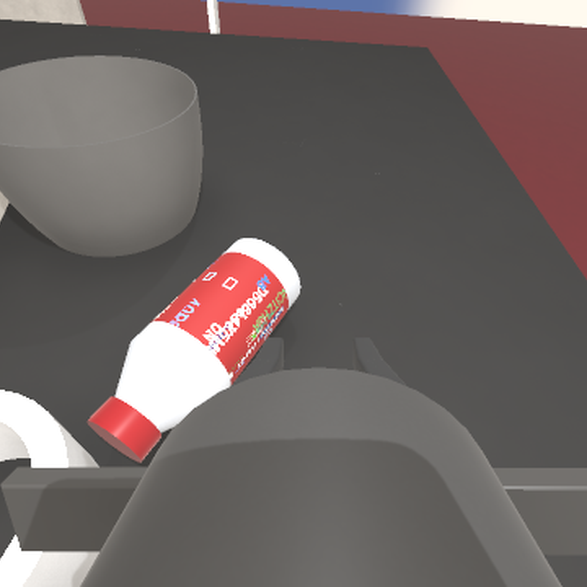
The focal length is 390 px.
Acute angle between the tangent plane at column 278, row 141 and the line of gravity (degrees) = 90
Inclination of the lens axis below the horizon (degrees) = 48
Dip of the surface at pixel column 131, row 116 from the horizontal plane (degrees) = 82
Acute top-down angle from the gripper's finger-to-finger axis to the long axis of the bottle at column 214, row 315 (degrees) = 63
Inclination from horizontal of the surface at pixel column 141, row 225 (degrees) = 77
